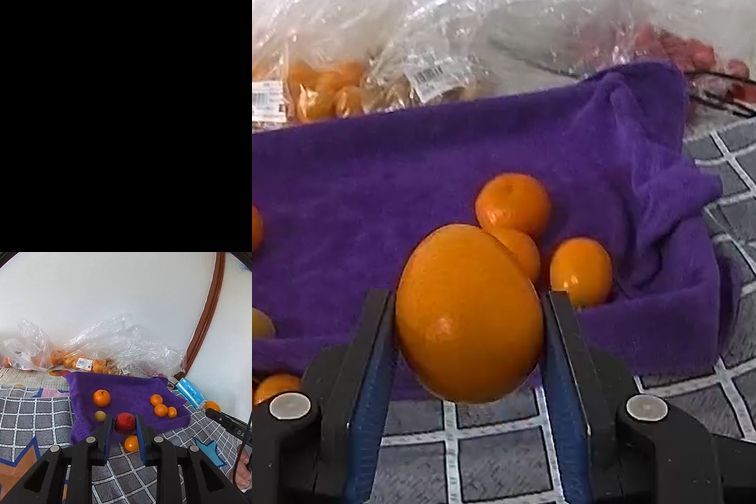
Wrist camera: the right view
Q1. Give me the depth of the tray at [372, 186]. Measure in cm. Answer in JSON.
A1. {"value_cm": 35.8}

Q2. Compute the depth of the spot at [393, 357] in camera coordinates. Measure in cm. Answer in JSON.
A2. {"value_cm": 11.1}

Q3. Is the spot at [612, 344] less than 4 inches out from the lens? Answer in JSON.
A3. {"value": false}

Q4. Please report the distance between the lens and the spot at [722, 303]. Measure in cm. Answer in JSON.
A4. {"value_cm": 24.6}

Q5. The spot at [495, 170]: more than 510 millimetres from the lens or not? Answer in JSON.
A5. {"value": false}

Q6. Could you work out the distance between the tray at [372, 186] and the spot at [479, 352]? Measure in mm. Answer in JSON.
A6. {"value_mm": 275}

